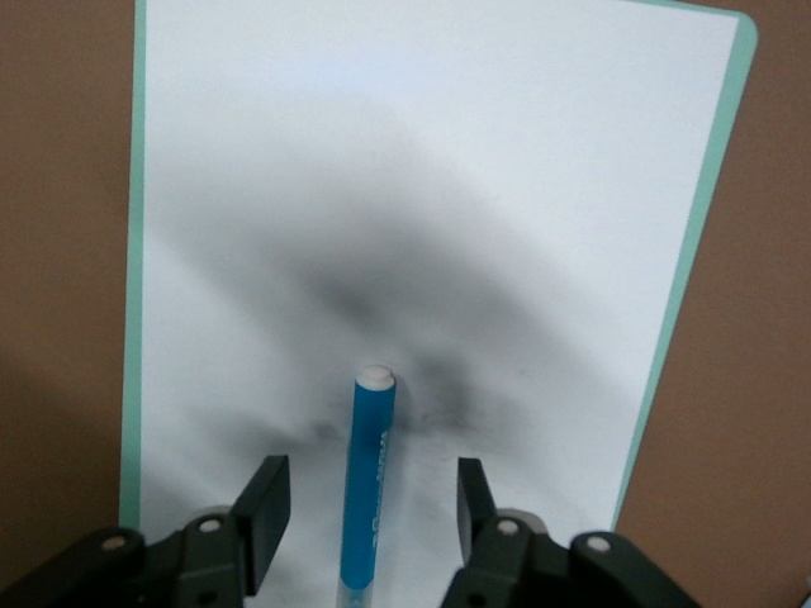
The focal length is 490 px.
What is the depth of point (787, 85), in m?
0.18
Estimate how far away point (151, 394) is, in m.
0.21
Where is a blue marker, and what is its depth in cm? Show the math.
Location: (369, 475)
Opposite edges: (345, 486), (382, 489)
Size in the image = √((382 − 345)² + (489 − 486)²) = 37 px
True size ≈ 1.5 cm
Depth = focal length × true size ÷ size in the image = 490 × 1.5 ÷ 37 = 19.9 cm
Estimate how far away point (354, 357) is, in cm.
20.1
